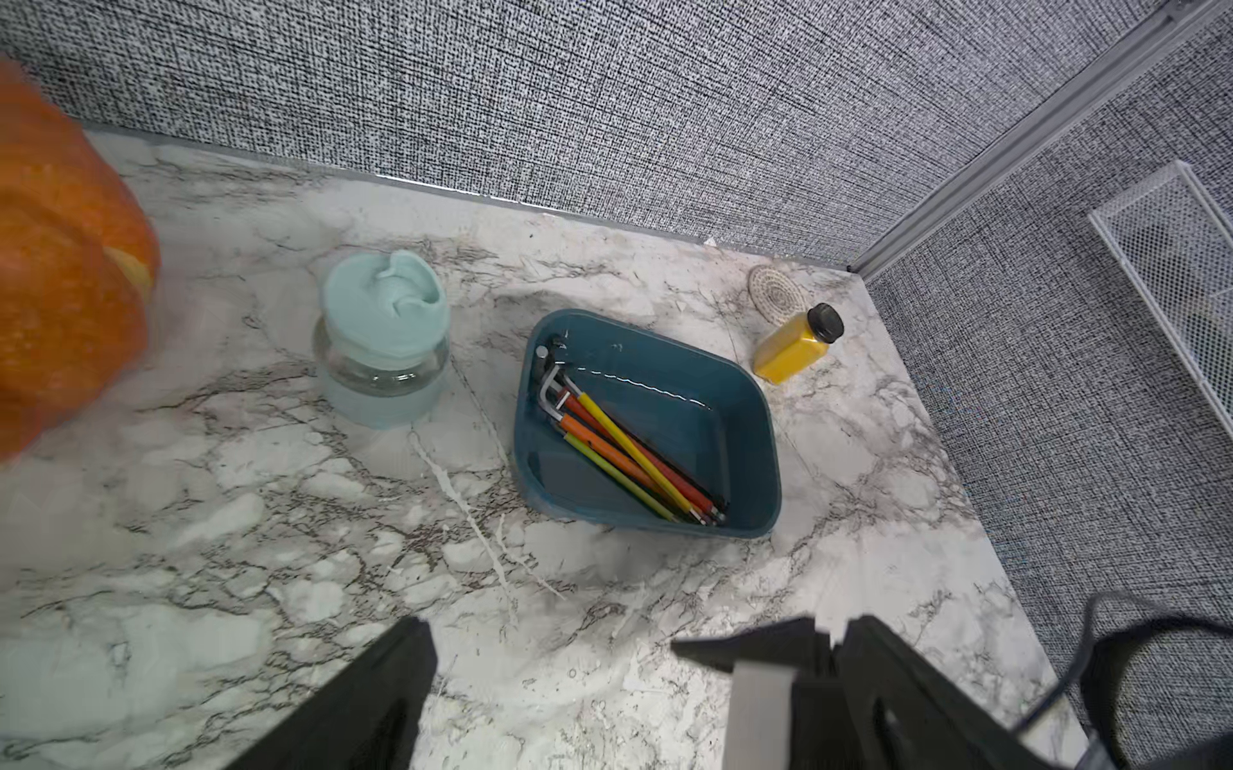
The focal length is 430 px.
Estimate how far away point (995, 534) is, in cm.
65.8
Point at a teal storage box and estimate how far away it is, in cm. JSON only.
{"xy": [682, 396], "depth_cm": 45.9}
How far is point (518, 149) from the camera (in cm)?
44.9
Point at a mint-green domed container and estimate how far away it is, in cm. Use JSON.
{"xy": [383, 327], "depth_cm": 24.1}
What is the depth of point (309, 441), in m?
0.29
